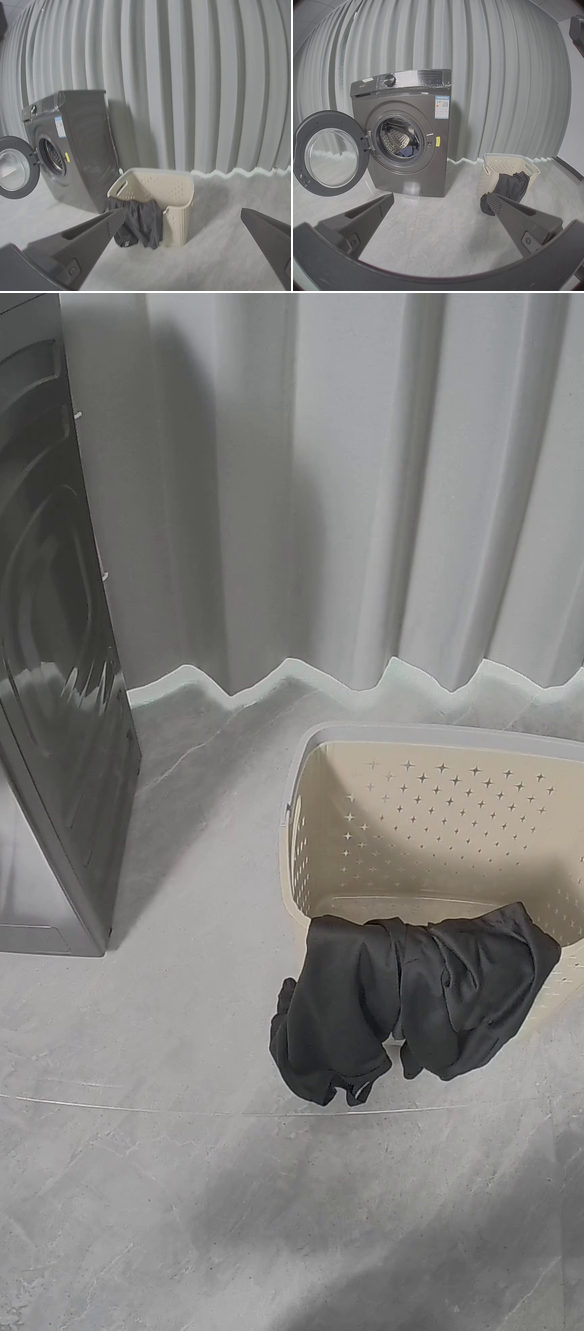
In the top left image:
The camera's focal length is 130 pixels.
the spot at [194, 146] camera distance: 105cm.
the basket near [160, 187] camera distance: 71cm.
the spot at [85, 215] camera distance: 88cm.
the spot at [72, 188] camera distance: 84cm.
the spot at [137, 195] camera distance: 77cm.
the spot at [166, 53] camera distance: 83cm.
